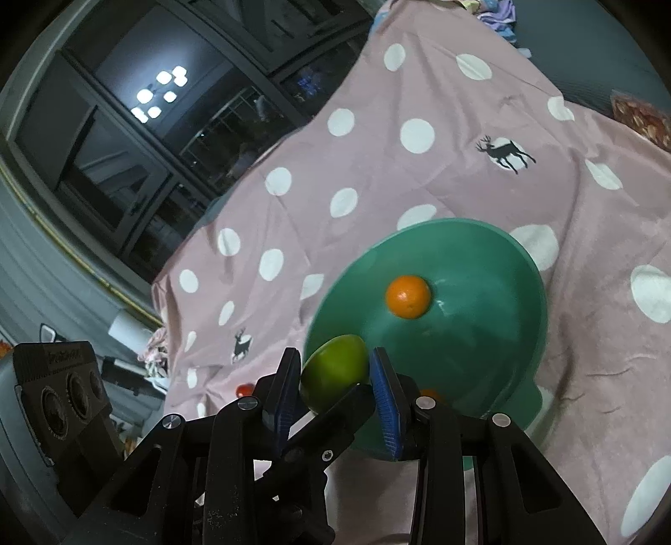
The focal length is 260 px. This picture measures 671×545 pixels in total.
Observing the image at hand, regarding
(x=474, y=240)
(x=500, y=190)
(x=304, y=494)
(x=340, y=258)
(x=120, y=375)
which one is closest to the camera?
(x=304, y=494)

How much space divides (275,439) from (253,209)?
0.584 meters

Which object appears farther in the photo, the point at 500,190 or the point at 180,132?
the point at 180,132

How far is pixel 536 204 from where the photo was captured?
247 millimetres

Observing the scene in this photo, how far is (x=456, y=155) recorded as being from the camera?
0.375 m

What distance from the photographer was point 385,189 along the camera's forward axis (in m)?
0.453

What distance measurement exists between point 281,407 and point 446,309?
8.43 inches

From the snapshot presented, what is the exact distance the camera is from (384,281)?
275mm

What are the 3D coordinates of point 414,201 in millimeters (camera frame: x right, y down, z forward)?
(128, -118, 399)

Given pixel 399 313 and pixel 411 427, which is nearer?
pixel 411 427

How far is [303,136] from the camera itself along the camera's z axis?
21.59 inches

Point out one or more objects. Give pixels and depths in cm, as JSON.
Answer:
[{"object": "lime", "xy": [334, 378], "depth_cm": 10.9}]

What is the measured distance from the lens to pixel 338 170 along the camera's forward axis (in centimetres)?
51.4

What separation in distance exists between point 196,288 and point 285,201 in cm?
36.7

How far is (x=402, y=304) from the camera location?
9.93 inches

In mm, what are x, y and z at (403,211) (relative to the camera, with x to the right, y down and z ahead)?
(109, -100, 401)

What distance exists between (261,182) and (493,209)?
0.497 meters

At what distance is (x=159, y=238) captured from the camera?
1.208 m
